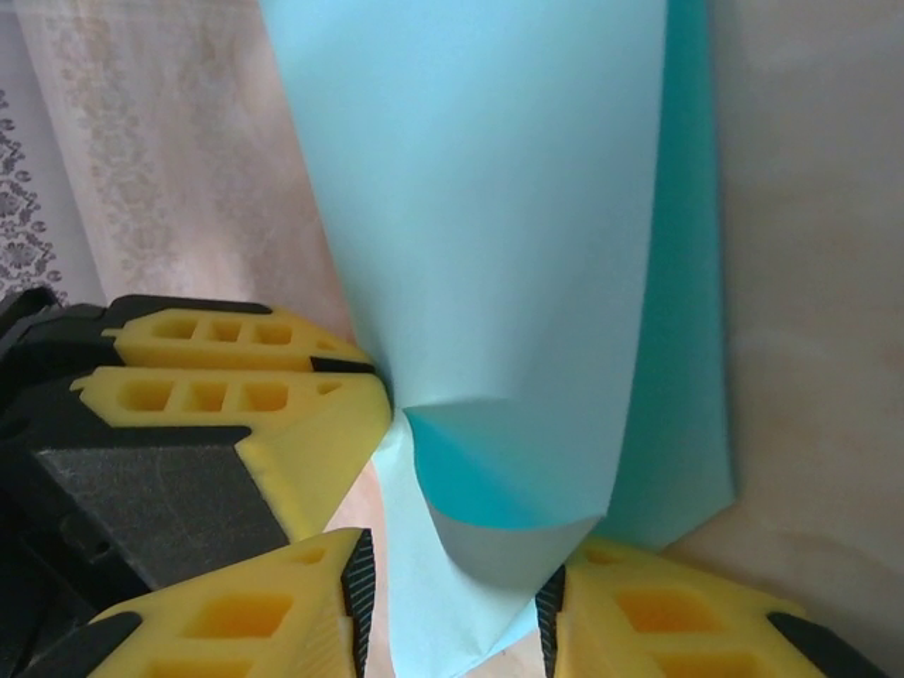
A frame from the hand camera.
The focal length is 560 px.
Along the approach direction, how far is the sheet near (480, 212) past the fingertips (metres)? About 0.029 m, forward only.
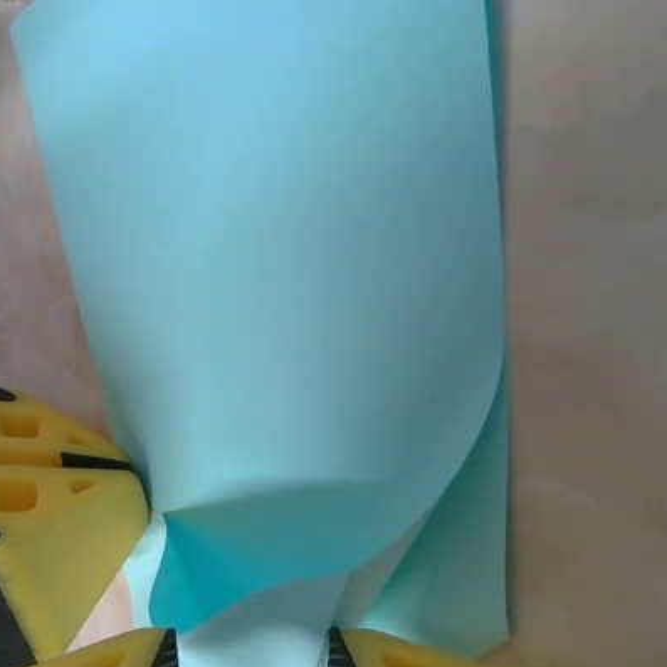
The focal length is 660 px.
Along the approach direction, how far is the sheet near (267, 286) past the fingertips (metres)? About 0.036 m, forward only.
